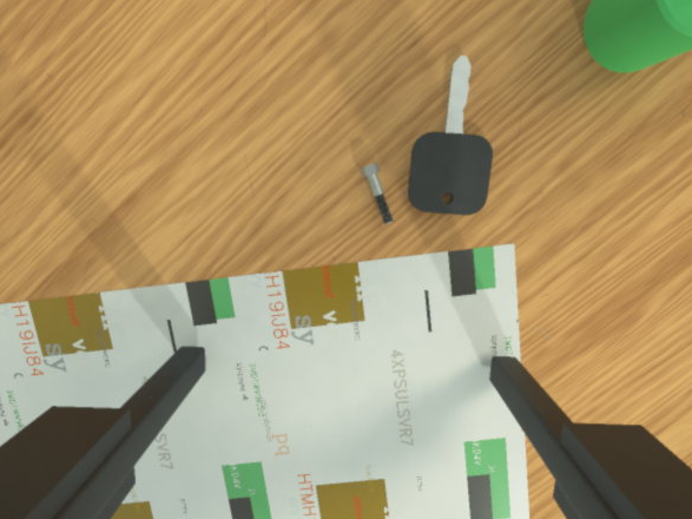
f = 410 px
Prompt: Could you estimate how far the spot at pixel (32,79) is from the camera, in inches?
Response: approximately 5.6 in

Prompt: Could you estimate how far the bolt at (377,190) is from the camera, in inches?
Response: approximately 5.6 in

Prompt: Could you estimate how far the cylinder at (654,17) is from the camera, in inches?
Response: approximately 4.1 in

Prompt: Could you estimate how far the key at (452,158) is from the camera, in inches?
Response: approximately 5.5 in

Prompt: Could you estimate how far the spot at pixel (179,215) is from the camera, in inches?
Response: approximately 5.9 in

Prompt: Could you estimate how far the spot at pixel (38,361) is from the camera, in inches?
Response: approximately 6.4 in

